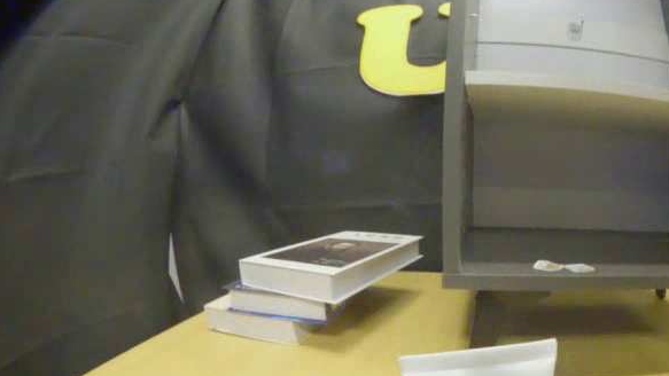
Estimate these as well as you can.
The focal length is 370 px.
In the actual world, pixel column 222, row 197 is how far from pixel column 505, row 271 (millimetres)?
Close to 843 millimetres.
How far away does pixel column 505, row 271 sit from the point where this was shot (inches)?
I'd say 12.0 inches.
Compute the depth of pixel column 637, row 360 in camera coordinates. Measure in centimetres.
Pixel column 637, row 360 sits about 27.0 centimetres away.
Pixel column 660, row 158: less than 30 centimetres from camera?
No.
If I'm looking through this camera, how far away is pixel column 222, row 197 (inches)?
About 39.3 inches.
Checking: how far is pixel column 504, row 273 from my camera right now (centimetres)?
The depth is 29.7 centimetres.
